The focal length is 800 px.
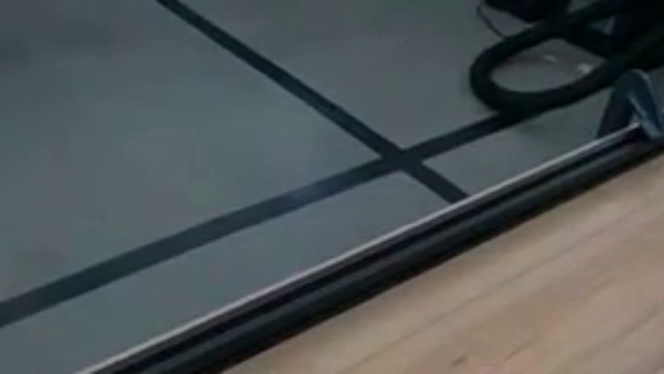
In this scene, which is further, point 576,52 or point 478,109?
point 576,52

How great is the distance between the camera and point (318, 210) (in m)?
2.043

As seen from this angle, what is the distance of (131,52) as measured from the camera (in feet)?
9.124

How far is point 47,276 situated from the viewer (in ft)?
5.752

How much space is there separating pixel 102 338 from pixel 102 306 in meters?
0.101

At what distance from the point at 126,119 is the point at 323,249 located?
2.727 ft

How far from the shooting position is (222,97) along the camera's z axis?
8.345 ft

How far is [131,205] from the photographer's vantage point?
2.012 metres

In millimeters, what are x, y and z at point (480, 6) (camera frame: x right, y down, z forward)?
(591, -711, 3310)

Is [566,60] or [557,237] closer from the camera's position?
[557,237]

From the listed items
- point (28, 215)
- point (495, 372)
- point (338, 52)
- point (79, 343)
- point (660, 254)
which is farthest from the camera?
point (338, 52)

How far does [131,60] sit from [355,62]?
0.756 metres

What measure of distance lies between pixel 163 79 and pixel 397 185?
91.4 cm

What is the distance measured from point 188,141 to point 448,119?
0.798m

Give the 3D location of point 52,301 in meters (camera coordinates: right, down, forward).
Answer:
(-0.604, 0.247, 1.689)

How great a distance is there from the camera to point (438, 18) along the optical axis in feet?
10.476

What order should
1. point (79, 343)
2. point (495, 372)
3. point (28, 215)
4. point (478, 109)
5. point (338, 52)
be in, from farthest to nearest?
point (338, 52), point (478, 109), point (28, 215), point (79, 343), point (495, 372)

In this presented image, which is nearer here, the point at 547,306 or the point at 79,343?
the point at 547,306

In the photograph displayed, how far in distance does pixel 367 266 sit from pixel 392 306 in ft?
0.087

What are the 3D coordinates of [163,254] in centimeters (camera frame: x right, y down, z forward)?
(-39.5, 16.0, 185.1)

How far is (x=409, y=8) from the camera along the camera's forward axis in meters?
3.252

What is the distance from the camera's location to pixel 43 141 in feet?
7.395

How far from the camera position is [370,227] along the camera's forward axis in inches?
78.39
